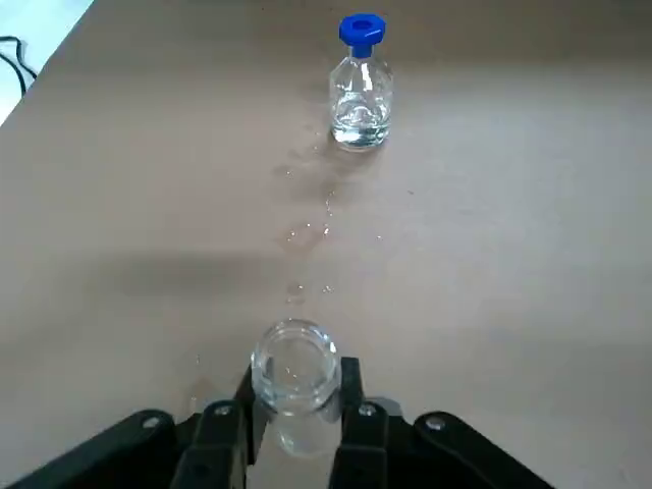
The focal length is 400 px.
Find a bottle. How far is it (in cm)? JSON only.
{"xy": [361, 80], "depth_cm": 33.6}
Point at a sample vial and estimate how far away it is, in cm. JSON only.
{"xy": [295, 361], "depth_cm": 13.7}
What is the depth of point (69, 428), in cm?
25.6
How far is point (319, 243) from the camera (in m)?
0.327
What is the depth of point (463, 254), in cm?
31.4
